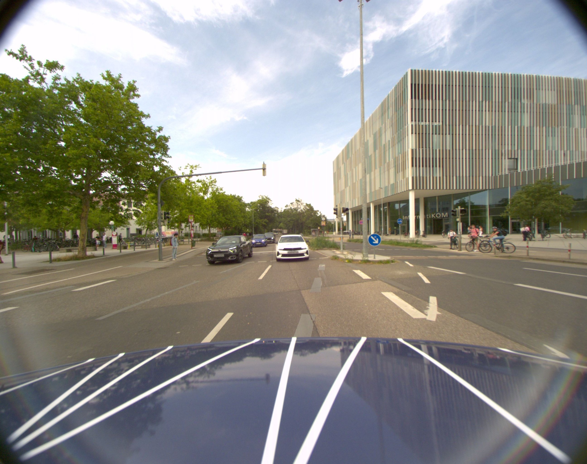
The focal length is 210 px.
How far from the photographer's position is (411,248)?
18265 mm

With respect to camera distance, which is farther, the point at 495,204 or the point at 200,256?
the point at 495,204

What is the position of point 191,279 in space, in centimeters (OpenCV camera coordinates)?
(-402, 177, 805)

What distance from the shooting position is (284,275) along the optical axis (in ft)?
26.4

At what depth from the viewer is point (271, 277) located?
25.5 feet

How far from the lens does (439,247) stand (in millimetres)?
17548

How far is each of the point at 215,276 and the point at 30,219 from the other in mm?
14903

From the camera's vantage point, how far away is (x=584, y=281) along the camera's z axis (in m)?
6.32

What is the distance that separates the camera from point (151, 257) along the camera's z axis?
15031 mm

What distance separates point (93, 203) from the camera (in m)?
15.9

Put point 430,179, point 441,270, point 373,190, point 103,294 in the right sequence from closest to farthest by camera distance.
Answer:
point 103,294 < point 441,270 < point 430,179 < point 373,190

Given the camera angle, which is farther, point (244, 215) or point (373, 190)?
point (244, 215)

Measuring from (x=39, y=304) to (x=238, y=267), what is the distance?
6.40 meters

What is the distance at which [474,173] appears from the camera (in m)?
35.2

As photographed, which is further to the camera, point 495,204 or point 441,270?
point 495,204

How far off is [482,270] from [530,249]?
998 cm

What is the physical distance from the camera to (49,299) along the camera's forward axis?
20.0 ft

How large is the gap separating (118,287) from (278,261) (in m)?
6.51

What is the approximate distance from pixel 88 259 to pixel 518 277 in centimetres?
2218

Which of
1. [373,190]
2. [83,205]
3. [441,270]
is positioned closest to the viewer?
[441,270]

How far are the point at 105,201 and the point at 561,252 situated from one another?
30813 millimetres

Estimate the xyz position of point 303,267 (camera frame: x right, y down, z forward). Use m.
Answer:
(0.43, 1.55, 9.67)

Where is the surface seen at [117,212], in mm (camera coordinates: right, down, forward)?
(-14754, -1841, 17192)
